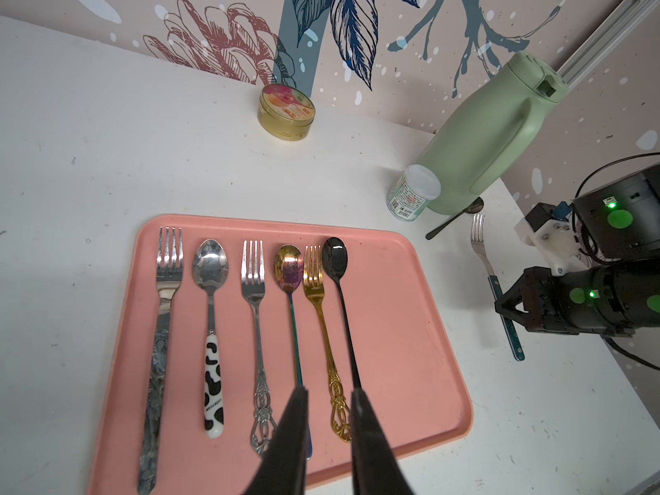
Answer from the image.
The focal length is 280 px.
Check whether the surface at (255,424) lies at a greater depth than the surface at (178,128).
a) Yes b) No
b
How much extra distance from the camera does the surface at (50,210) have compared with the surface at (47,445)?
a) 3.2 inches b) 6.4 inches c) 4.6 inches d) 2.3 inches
a
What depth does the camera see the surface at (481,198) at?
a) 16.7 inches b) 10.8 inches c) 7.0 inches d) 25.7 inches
d
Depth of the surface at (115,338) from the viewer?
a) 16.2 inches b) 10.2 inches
b
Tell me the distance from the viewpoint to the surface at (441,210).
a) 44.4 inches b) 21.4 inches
b
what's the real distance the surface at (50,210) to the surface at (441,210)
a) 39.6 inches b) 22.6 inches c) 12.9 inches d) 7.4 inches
b
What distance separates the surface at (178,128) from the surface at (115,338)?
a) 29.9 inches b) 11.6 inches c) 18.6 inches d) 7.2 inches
b
